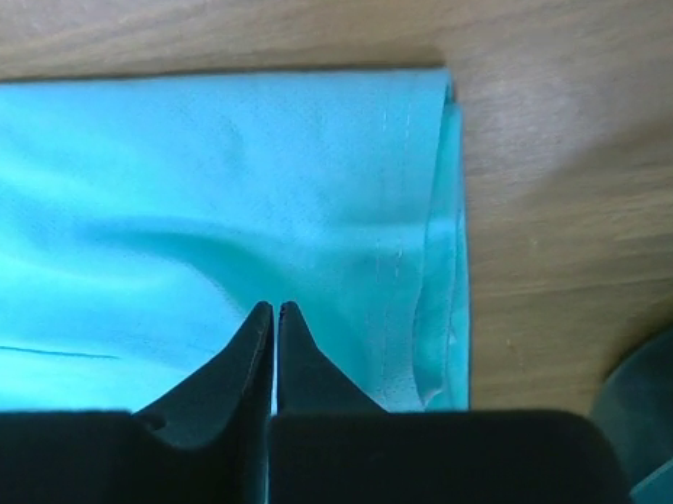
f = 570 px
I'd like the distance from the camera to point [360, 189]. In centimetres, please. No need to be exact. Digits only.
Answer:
17
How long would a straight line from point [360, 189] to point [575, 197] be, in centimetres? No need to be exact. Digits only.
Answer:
6
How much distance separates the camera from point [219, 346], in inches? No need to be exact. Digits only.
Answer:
8
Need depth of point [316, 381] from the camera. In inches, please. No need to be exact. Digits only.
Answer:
4
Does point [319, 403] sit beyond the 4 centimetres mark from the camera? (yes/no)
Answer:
yes
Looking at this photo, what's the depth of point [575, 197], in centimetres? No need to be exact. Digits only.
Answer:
17
